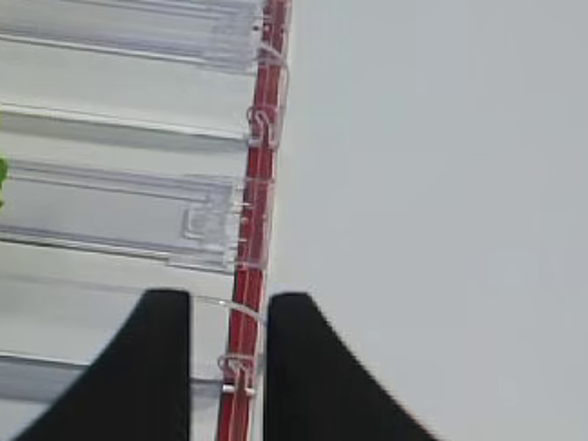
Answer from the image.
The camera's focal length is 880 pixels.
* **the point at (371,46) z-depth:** 39.8 centimeters
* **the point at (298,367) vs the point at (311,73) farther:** the point at (311,73)
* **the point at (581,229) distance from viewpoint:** 35.9 centimeters
